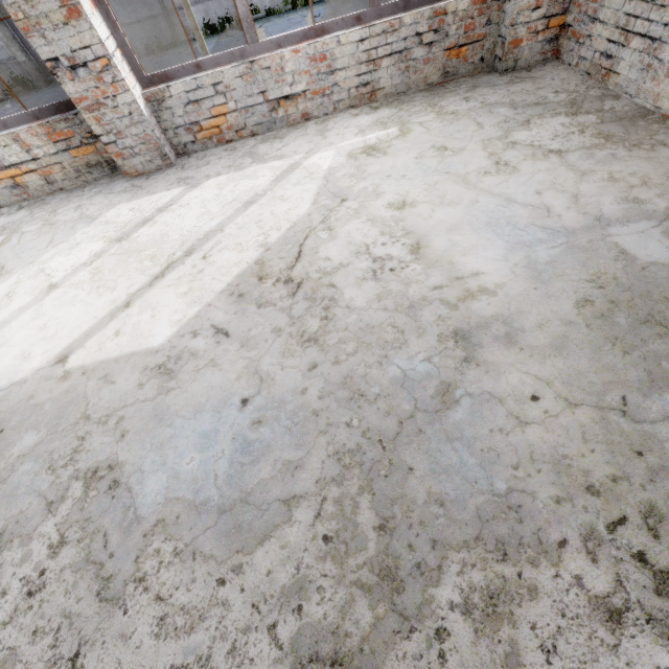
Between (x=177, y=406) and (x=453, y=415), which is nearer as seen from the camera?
(x=453, y=415)

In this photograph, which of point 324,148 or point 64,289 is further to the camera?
point 324,148

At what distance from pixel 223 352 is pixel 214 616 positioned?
4.38 feet

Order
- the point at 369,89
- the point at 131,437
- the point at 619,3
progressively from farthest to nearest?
1. the point at 369,89
2. the point at 619,3
3. the point at 131,437

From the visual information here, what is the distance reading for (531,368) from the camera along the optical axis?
5.68 feet

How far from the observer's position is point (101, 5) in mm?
3109

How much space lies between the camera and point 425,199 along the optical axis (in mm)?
2721

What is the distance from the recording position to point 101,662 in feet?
4.45

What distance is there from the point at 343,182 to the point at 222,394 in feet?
7.27

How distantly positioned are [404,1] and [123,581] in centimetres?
518

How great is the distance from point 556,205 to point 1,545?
392 cm

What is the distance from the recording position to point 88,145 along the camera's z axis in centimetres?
387

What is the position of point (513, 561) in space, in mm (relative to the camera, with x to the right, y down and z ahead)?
(694, 880, 1295)

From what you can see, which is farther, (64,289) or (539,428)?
(64,289)

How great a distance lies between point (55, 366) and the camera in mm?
2400

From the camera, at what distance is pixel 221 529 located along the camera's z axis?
156 cm

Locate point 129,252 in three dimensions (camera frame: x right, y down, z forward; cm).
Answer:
(-190, -76, 309)

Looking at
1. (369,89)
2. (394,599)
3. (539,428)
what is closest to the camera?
(394,599)

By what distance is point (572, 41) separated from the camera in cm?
346

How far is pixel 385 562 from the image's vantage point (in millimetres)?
1370

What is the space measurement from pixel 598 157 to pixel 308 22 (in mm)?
13623

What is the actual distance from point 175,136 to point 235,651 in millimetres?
4674

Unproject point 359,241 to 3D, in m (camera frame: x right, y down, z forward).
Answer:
(0.19, -0.71, 2.57)
